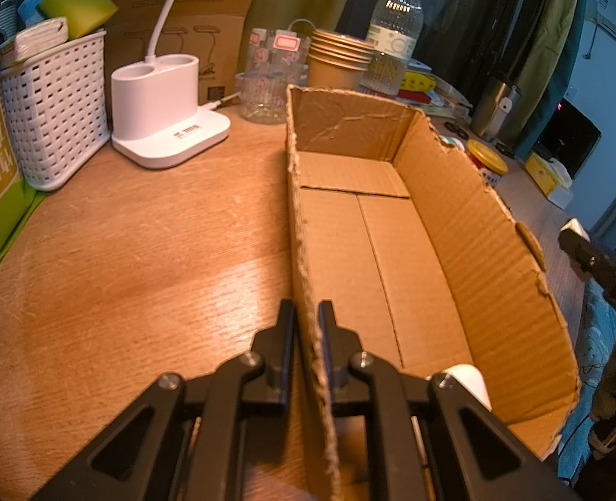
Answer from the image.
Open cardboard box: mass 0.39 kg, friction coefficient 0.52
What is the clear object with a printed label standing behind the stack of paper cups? A plastic bottle
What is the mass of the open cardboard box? The open cardboard box has a mass of 0.39 kg.
Estimate the true distance between the wooden counter at pixel <142, 241> and the cardboard box at pixel <392, 232>. About 0.173 metres.
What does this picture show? A gripper's two dark jaws straddle the side of an open cardboard box on a wooden surface, with a white basket, a white lamp base, cups and a bottle behind it.
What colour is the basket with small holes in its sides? The basket is white.
